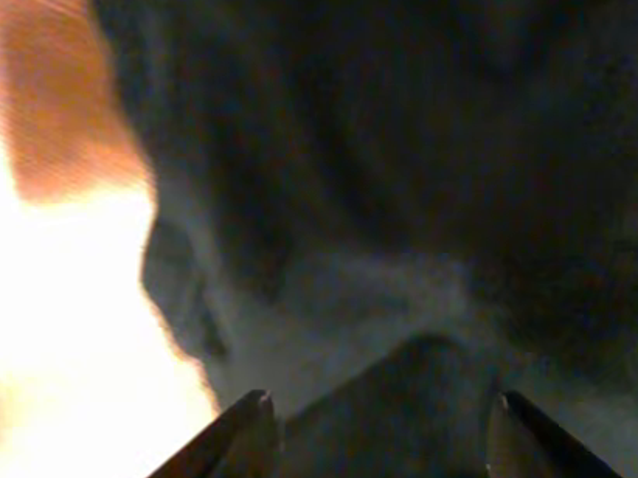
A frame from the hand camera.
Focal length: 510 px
1. From the camera, how far is the surface at (331, 145) (cm)? Return JSON.
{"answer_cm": 13.3}
2. How far from the surface at (159, 426) is the surface at (331, 145) (cm)? Return JSON.
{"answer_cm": 12.8}
3. Depth to the surface at (53, 266), please. Measure in cm. Return JSON.
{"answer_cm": 19.9}
